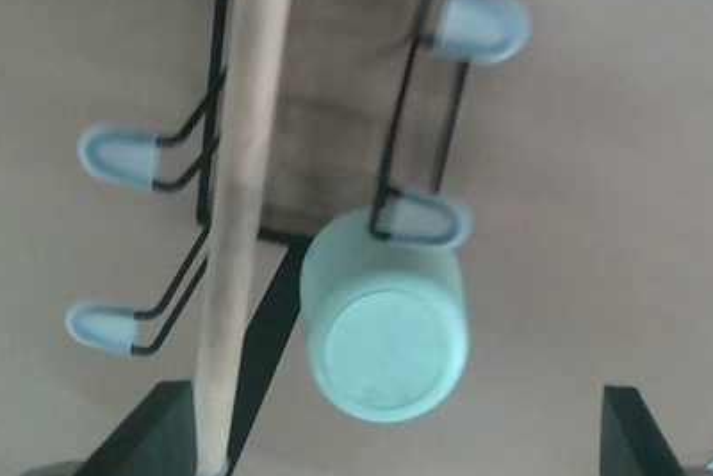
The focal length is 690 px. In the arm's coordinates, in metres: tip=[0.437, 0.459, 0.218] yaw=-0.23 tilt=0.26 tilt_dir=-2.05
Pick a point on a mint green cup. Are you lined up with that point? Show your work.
Mint green cup: pixel (385, 336)
Going straight down, the gripper lands at: (427, 273)
Gap right in the image: about -0.013 m
Gap up in the image: about -0.018 m
Image right, in the arm's axes = (cos(yaw), sin(yaw)) = (cos(-0.23), sin(-0.23)) = (0.974, -0.228)
Image up, in the arm's axes = (-sin(yaw), cos(yaw)) = (0.228, 0.974)
Move = gap right * image right + gap up * image up = -0.013 * (0.974, -0.228) + (-0.018) * (0.228, 0.974) = (-0.017, -0.015) m
Target = tip + move = (0.437, 0.459) + (-0.017, -0.015) = (0.420, 0.444) m
Length of the move = sqrt((-0.017)^2 + (-0.015)^2) = 0.023 m
Lined up (within 0.02 m)? 0.023 >= 0.02, so no
